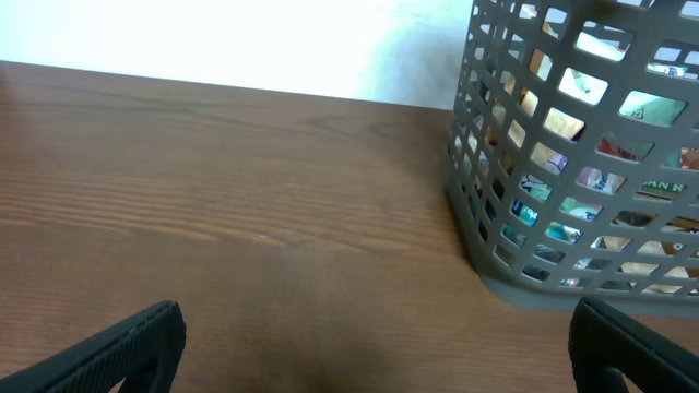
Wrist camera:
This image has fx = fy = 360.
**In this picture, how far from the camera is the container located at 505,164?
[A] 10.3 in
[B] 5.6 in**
[A]

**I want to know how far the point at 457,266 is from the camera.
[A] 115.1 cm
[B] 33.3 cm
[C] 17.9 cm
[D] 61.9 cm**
[B]

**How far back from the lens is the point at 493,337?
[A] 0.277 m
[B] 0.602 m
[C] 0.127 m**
[A]

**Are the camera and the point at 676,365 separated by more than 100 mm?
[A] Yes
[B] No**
[B]

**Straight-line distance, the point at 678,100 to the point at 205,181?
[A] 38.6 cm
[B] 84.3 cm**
[A]

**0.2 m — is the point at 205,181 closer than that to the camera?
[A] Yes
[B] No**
[B]

